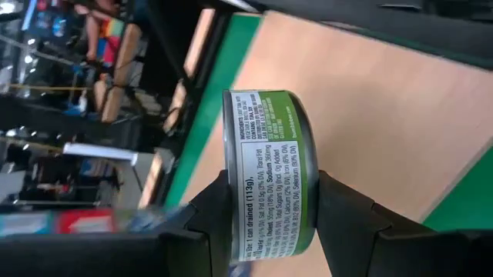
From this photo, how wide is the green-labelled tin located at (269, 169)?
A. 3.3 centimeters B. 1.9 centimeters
A. 3.3 centimeters
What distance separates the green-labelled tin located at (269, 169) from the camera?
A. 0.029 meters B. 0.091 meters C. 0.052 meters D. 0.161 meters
B. 0.091 meters
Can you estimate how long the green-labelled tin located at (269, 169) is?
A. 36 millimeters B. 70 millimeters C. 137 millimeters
B. 70 millimeters
